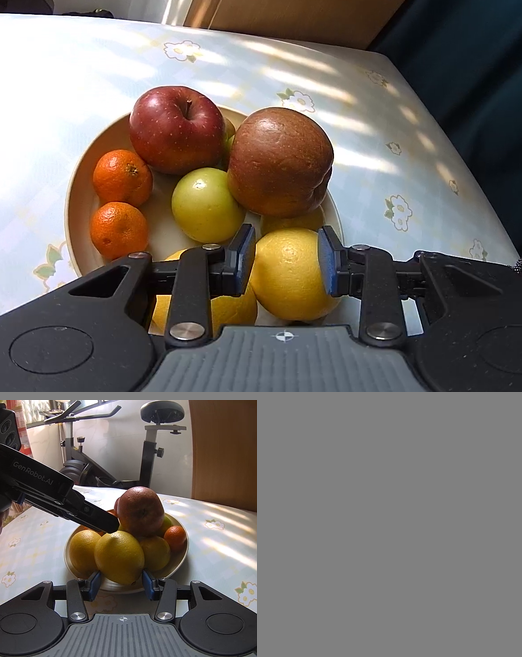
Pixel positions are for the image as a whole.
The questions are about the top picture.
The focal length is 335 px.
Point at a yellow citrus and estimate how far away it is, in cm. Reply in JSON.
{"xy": [292, 276], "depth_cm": 16.5}
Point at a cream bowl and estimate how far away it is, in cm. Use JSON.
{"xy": [77, 191], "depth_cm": 17.3}
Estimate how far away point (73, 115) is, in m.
0.226
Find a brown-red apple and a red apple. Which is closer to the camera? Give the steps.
Brown-red apple: pixel (281, 162), depth ≈ 17.0 cm
Red apple: pixel (176, 130), depth ≈ 19.5 cm
Depths: 17.0 < 19.5
Answer: brown-red apple
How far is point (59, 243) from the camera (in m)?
0.170
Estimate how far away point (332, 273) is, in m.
0.108
